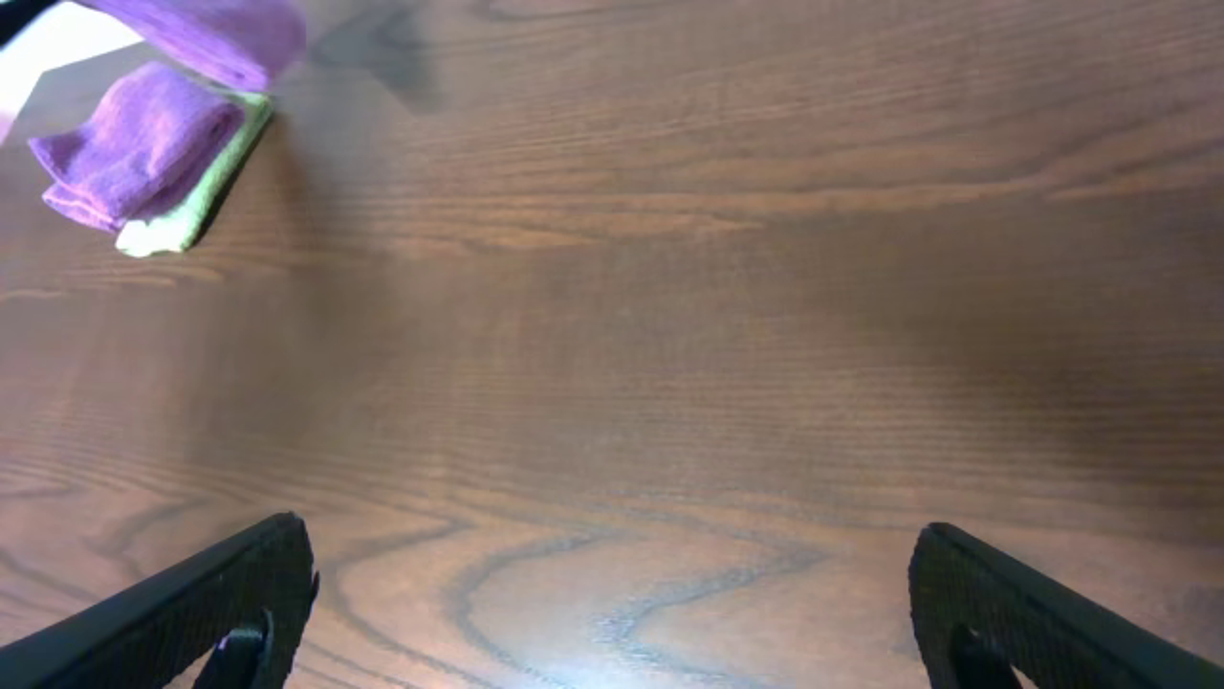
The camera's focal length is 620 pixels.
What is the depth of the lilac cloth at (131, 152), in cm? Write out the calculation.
Real size ≈ 16.4 cm
Edges: (52, 207), (216, 95)
Size in pixels = sqrt((216 - 52)^2 + (207 - 95)^2) = 199 px
Depth = focal length * real size / size in pixels = 620 * 16.4 / 199 = 51.1 cm
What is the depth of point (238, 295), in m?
0.51
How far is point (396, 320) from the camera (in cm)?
43.4
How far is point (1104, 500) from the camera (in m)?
0.26
